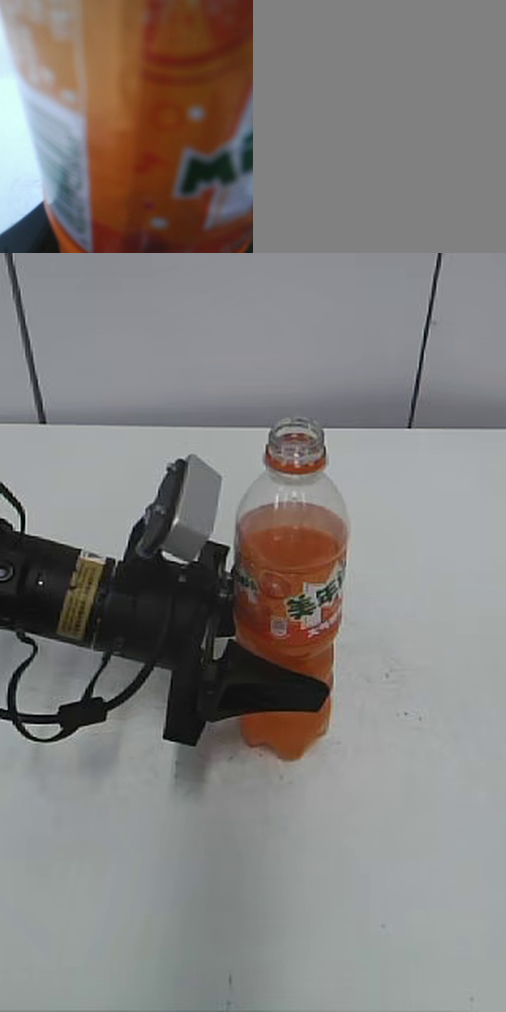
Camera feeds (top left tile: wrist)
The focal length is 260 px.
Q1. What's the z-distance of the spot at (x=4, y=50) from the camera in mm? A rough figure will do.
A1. 354 mm

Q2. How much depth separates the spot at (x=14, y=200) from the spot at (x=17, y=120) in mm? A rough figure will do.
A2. 63 mm

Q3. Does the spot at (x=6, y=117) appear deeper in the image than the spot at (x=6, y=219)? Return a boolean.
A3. true

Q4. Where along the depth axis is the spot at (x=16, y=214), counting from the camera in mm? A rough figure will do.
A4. 169 mm

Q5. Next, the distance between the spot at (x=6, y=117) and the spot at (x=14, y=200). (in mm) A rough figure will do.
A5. 95 mm

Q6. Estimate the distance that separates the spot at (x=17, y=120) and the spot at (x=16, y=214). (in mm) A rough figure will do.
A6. 98 mm

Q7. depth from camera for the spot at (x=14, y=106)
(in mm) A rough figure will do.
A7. 256 mm

